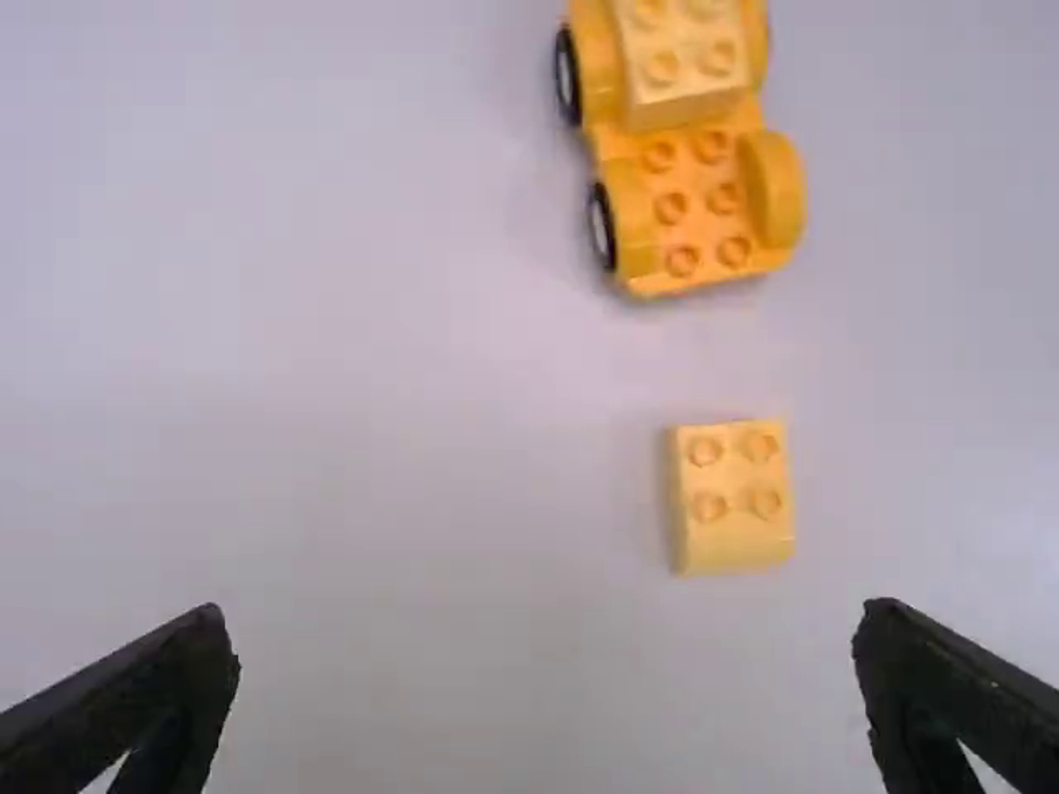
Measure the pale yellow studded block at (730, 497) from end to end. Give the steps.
Actual span ≈ 4.5 cm
Edges: (726, 424), (735, 571)
Span in pixels = √((735 - 726)² + (571 - 424)²) = 147 px
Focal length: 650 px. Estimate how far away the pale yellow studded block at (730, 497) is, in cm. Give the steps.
Distance = focal length × actual span / span in pixels = 650 × 4.5 / 147 = 19.9 cm
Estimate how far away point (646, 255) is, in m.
0.185
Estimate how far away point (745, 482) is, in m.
0.193
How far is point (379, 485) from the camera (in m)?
0.210
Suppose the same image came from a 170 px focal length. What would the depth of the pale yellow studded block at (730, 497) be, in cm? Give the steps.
Distance = focal length × actual span / span in pixels = 170 × 4.5 / 147 = 5.2 cm
